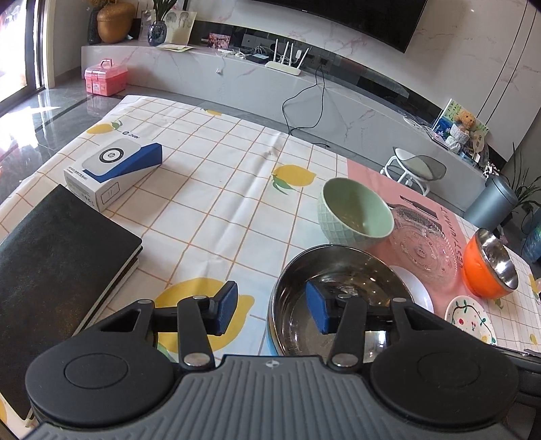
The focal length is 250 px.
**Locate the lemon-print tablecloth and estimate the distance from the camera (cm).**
<210, 189>, 30.8 centimeters

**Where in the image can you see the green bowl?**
<355, 211>

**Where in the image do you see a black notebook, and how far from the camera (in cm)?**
<57, 267>, 15.9 centimeters

